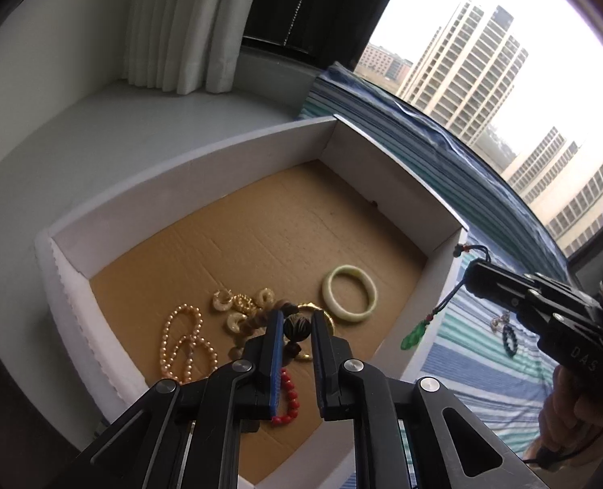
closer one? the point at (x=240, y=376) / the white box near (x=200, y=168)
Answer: point at (x=240, y=376)
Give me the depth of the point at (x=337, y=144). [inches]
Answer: 17.0
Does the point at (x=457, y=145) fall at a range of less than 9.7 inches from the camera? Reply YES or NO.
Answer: NO
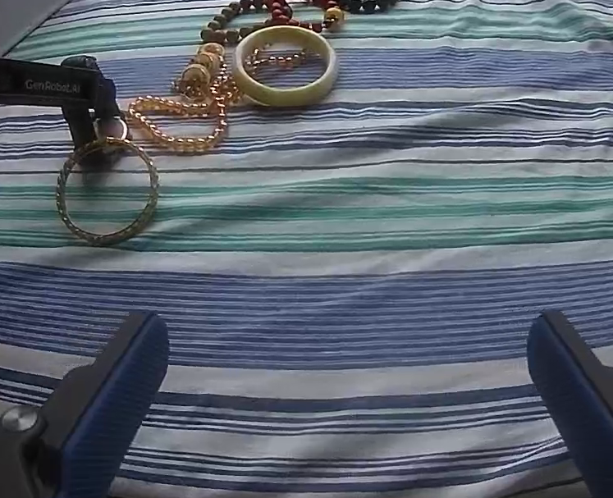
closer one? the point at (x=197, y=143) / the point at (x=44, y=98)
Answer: point at (x=44, y=98)
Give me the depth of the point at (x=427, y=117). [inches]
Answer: 12.3
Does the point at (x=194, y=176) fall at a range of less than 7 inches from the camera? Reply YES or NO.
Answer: NO
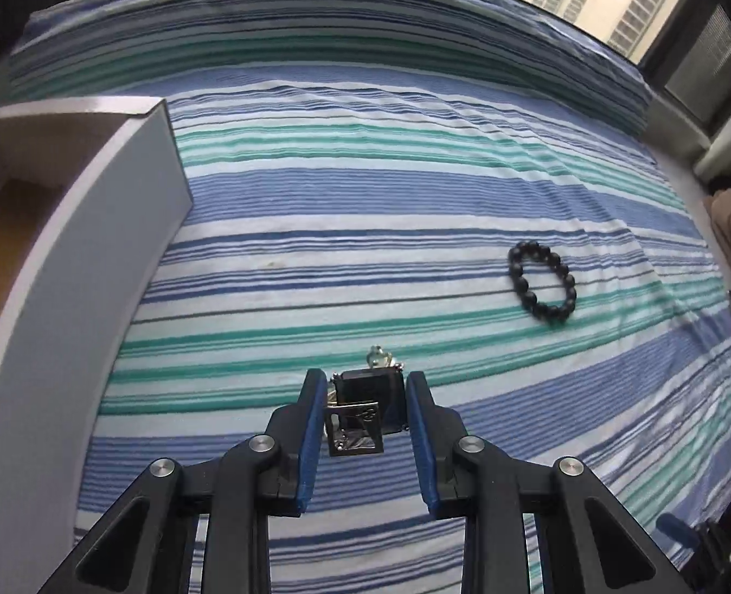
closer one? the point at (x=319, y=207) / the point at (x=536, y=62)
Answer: point at (x=319, y=207)
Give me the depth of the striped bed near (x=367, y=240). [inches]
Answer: 9.6
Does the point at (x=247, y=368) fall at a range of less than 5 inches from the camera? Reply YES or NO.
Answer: NO
